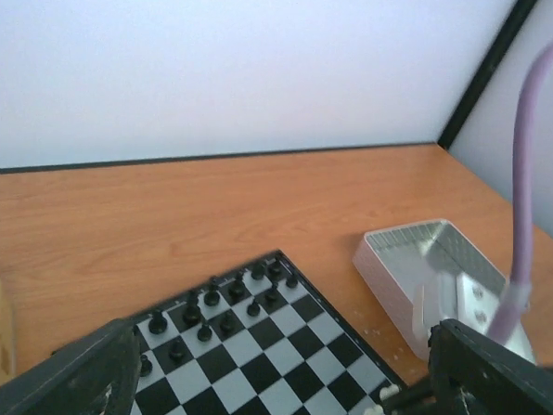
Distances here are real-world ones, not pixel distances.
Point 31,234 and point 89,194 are ten centimetres apart.
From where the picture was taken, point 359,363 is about thirty-nine centimetres away.
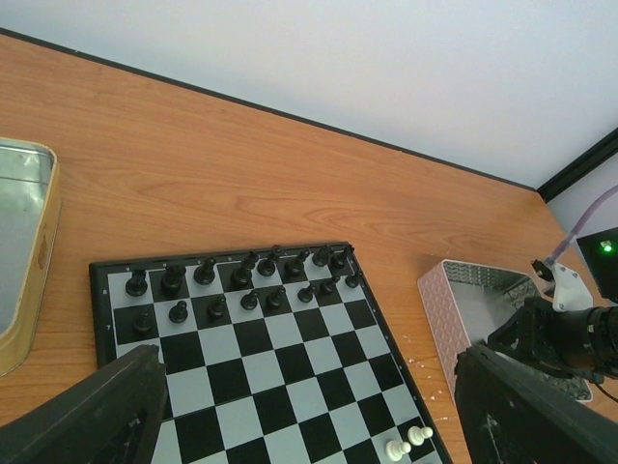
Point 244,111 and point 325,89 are fourteen centimetres apart.
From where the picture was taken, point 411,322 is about forty-five centimetres away.
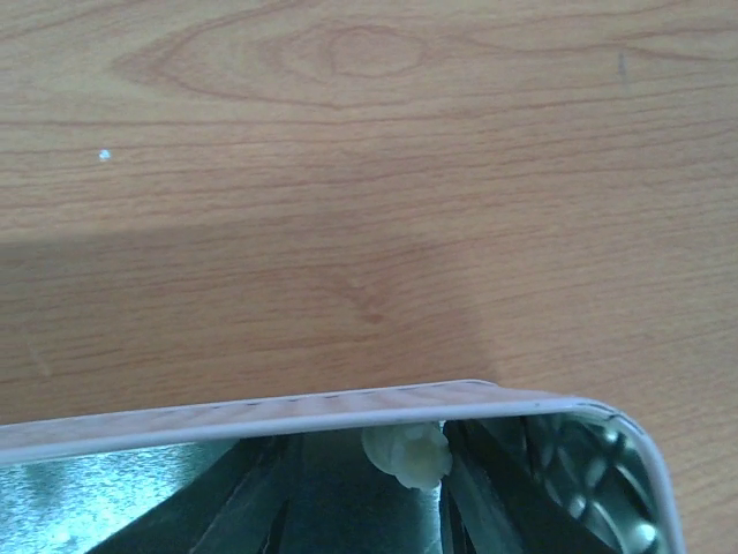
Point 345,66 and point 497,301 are eight centimetres apart.
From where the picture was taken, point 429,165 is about thirteen centimetres away.
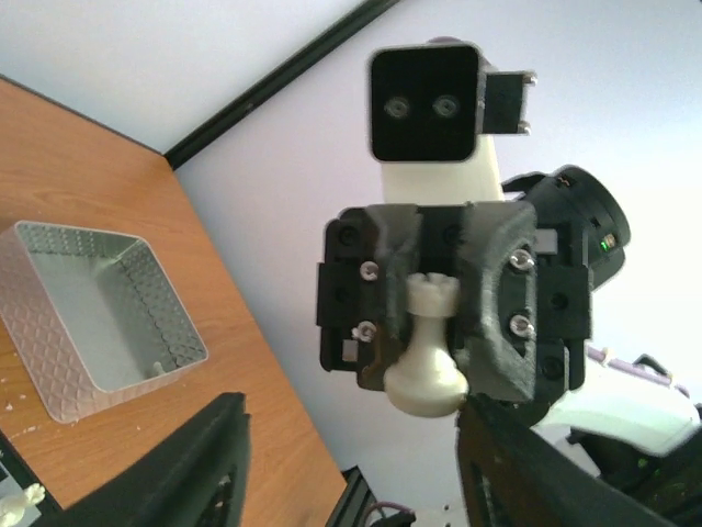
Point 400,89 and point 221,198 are seventy-nine centimetres apart.
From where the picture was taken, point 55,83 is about sixty-three centimetres away.
